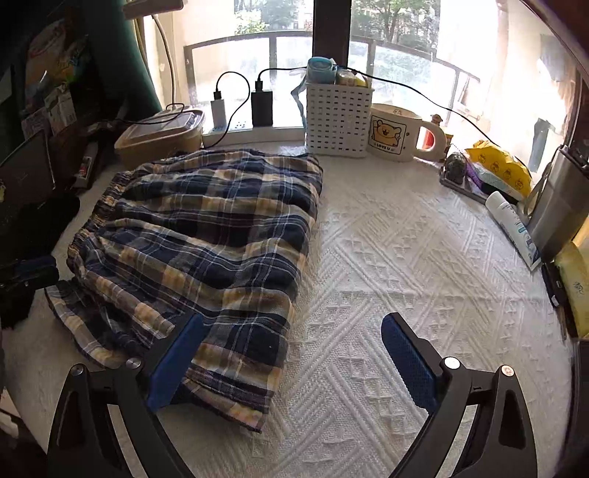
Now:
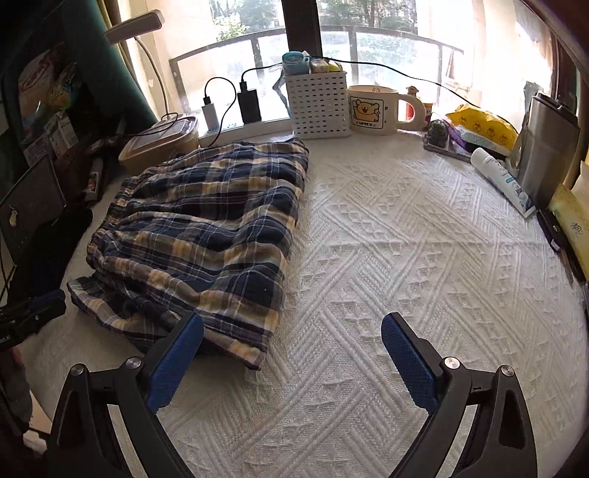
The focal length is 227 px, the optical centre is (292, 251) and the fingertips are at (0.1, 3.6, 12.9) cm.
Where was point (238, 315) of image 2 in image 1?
[239, 376]
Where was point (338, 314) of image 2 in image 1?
[344, 371]
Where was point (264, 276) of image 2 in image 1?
[270, 330]
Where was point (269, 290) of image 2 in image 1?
[274, 347]
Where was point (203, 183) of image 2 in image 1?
[204, 197]
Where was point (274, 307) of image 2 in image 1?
[279, 365]
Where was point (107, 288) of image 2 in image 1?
[88, 300]
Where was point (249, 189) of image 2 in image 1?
[257, 212]
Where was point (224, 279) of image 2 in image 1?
[223, 328]
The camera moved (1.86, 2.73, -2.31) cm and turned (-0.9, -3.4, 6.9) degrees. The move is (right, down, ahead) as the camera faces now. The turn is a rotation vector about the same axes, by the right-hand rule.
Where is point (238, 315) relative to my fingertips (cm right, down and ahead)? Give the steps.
Same point in image 1: (239, 376)
Lens distortion: too large to triangulate
Depth ≈ 12.7 cm
Right of the camera ≈ -3.2 cm
Down from the camera ≈ 3.7 cm
From the fingertips = (right, down, depth) - fingertips = (-3.2, 3.7, 12.7) - (0.1, 3.6, 12.9) = (-3.3, 0.1, -0.2) cm
If I closed now, would that point be between the fingertips? maybe
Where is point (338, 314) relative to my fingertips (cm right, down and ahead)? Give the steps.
Same point in image 1: (344, 371)
Lens distortion: too large to triangulate
Depth ≈ 15.1 cm
Right of the camera ≈ 3.2 cm
Down from the camera ≈ 4.3 cm
From the fingertips = (right, down, depth) - fingertips = (3.2, 4.3, 15.1) - (0.1, 3.6, 12.9) = (3.1, 0.7, 2.2) cm
If I closed now, would that point be between the fingertips? no
